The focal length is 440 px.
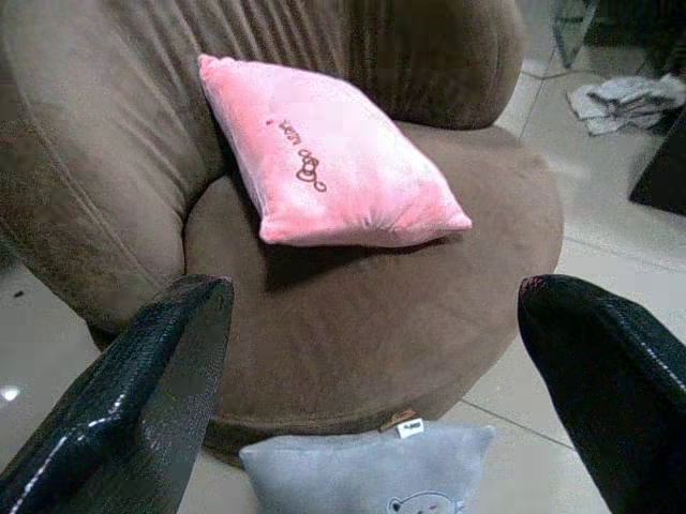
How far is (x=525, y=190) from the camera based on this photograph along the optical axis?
0.676 meters

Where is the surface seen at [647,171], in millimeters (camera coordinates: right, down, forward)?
(786, -210, 1106)

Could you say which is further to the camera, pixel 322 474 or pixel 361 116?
pixel 361 116

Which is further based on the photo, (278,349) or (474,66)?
(474,66)

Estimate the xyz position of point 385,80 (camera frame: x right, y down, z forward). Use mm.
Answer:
(82, -315, 791)

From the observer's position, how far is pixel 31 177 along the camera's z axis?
40.2 centimetres

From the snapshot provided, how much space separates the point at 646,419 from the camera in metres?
0.064

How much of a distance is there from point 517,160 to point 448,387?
0.420 meters

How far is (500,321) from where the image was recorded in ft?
1.788

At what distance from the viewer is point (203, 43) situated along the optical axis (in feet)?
2.091

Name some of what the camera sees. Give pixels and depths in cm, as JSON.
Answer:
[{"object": "pink pillow", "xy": [323, 161], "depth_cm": 47.0}]

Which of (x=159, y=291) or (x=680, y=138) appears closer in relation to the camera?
(x=159, y=291)

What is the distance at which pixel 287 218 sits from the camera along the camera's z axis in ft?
1.429

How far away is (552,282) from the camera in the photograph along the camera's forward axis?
0.299ft

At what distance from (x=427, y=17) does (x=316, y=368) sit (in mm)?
593

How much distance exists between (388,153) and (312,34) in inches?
13.68

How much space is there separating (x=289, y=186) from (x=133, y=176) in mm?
190

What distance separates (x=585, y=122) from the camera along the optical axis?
140.9cm
